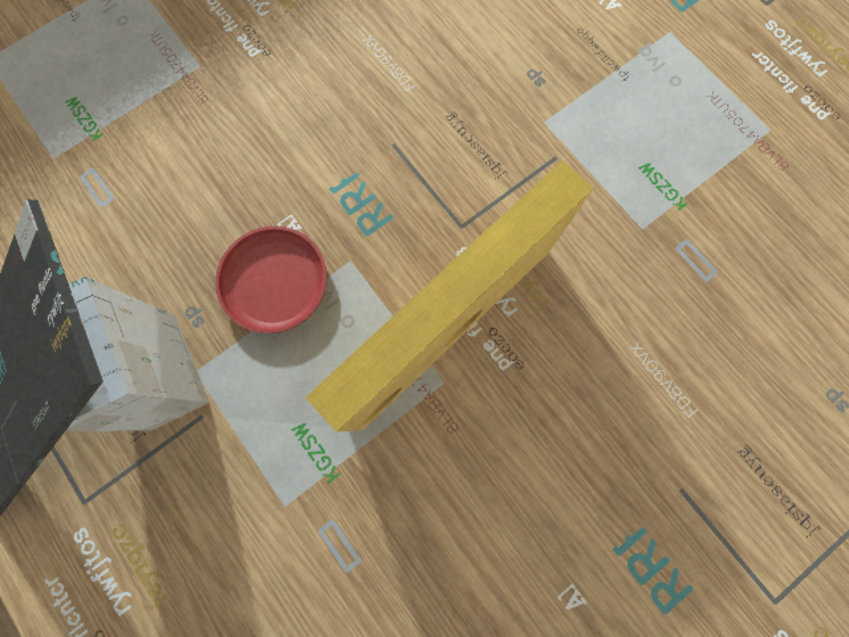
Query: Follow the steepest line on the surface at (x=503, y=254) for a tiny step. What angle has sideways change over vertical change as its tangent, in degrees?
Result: 90
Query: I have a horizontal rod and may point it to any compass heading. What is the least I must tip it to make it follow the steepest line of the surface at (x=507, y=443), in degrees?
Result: 0
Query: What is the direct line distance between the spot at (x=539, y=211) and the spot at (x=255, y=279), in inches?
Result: 8.2
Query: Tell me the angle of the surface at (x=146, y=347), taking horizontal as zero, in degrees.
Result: 90
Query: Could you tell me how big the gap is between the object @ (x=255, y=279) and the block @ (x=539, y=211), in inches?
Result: 2.3
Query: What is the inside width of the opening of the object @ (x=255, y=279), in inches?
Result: 2.9
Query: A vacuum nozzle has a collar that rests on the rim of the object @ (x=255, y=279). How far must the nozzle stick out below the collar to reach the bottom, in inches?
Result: 0.3
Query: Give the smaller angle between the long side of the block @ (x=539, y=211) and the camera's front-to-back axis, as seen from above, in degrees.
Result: 48
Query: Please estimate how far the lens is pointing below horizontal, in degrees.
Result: 78
